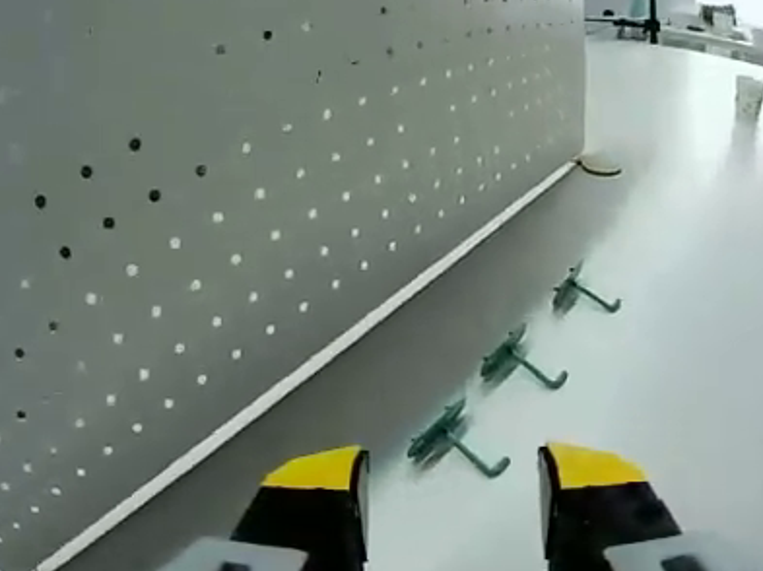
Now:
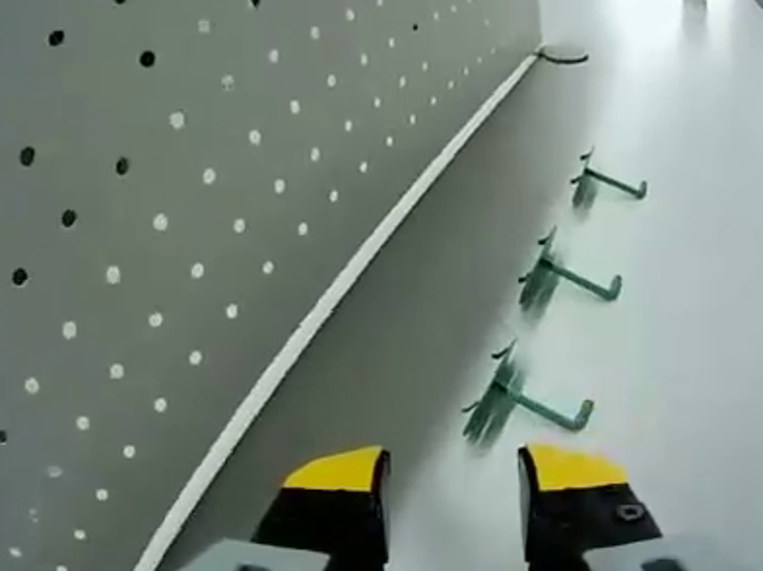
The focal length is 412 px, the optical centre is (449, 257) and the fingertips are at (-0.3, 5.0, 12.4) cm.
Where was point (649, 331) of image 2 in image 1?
[576, 419]
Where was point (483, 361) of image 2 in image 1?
[436, 409]
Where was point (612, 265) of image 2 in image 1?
[565, 362]
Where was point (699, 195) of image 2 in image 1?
[667, 317]
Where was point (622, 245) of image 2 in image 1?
[581, 349]
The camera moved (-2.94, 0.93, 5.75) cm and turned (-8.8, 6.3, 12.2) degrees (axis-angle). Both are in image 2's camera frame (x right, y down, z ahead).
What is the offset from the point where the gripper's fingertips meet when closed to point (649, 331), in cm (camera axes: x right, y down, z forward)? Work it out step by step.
In image 1: (576, 419)
Lens distortion: large, but it has little effect on this depth
Without the rotation = (576, 419) rotated by (8.8, -6.3, -12.2) degrees = (546, 323)
Disparity in x = 546 - 649 = -103 px
Pixels from centre = 546 - 449 = 97 px
Depth = (focal length * move right - pixels from centre * move ahead) / disparity = (412 * (-2.94) - 97 * 5.75) / (-103) = (-1211.28 - 557.75) / (-103) = -1769.03 / (-103) = 17.2 cm
Right of the camera: about 9.2 cm
Down from the camera: about 3.4 cm
Offset = (right, down, depth) - fingertips = (9.2, 3.4, 17.2) - (-0.3, 5.0, 12.4) = (9.5, -1.6, 4.8) cm
Between the fingers? no
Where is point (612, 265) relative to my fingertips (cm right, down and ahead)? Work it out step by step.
In image 1: (565, 362)
Lens distortion: small
Without the rotation = (565, 362) rotated by (8.8, -6.3, -12.2) degrees = (528, 275)
Disparity in x = 528 - 612 = -84 px
Pixels from centre = 528 - 449 = 79 px
Depth = (focal length * move right - pixels from centre * move ahead) / disparity = (412 * (-2.94) - 79 * 5.75) / (-84) = (-1211.28 - 454.25) / (-84) = -1665.53 / (-84) = 19.8 cm
Right of the camera: about 8.3 cm
Down from the camera: about 0.4 cm
Offset = (right, down, depth) - fingertips = (8.3, 0.4, 19.8) - (-0.3, 5.0, 12.4) = (8.6, -4.6, 7.4) cm
Between the fingers? no
